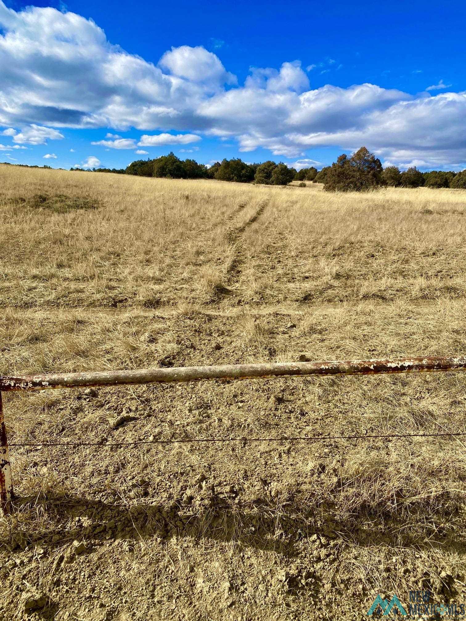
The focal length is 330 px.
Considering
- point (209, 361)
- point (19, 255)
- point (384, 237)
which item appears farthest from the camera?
point (384, 237)

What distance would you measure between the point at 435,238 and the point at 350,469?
356 inches

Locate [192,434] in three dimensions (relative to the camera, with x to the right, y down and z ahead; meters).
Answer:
(-0.34, 1.02, 2.70)

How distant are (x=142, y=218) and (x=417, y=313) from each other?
9102 mm

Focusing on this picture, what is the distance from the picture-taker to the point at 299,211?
13109mm

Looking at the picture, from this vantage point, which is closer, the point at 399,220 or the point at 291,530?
the point at 291,530

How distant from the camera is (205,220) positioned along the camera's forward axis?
11602mm

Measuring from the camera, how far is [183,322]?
4.71 meters

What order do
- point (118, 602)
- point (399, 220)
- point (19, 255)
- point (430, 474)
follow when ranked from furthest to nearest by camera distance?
point (399, 220), point (19, 255), point (430, 474), point (118, 602)

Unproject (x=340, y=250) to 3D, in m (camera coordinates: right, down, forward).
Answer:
(2.74, -1.53, 8.34)

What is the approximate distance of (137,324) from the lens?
15.3 ft

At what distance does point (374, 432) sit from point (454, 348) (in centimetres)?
208

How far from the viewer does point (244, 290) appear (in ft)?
19.9

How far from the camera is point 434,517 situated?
2.06 m

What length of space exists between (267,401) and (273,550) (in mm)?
1362

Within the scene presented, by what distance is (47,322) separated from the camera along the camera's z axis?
4.56 m

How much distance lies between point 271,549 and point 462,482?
147 cm

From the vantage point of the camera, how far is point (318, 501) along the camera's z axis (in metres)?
2.14

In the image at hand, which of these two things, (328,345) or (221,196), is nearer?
(328,345)

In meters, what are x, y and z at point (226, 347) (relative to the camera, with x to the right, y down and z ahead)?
(-0.08, 0.46, 4.09)

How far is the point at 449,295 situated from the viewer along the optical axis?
5.90 meters

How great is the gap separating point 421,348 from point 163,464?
3.34 m
